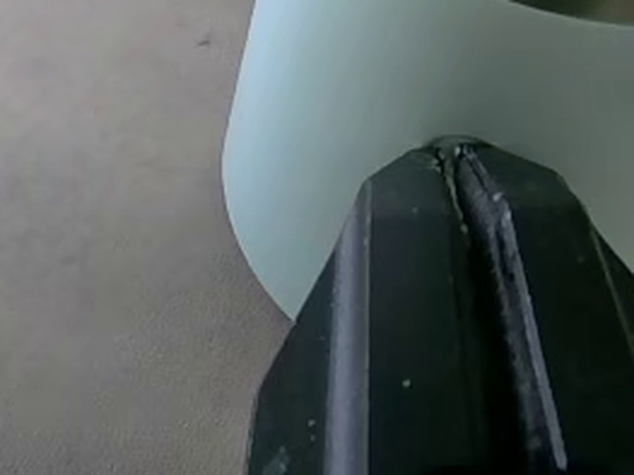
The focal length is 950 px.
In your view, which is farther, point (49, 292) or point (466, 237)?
point (49, 292)

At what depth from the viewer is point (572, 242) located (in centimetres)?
7.6

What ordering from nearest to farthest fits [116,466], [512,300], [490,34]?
1. [512,300]
2. [490,34]
3. [116,466]

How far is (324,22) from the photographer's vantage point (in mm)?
104

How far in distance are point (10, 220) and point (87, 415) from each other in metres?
0.035

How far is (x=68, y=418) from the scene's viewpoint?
0.424ft

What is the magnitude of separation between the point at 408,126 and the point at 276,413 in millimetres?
46

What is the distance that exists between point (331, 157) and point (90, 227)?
0.162 ft

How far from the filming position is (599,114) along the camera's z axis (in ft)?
0.313

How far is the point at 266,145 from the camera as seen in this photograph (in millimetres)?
124

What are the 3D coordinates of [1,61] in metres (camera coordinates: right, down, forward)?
(-0.054, -0.031, 0.165)

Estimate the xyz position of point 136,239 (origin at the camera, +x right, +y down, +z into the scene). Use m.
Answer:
(-0.027, 0.000, 0.146)

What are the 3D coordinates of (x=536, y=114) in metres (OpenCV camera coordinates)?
(0.023, -0.013, 0.096)

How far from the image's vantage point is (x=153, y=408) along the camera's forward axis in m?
0.131

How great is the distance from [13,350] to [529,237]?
8.3 cm

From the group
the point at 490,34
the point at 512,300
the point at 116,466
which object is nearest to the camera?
the point at 512,300

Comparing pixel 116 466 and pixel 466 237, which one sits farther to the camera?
pixel 116 466

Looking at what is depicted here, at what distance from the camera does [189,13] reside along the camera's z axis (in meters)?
0.176

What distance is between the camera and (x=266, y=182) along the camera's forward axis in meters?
0.127

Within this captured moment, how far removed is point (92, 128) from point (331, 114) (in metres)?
0.062

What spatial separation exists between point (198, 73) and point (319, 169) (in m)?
0.060

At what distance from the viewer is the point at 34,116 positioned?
159 mm
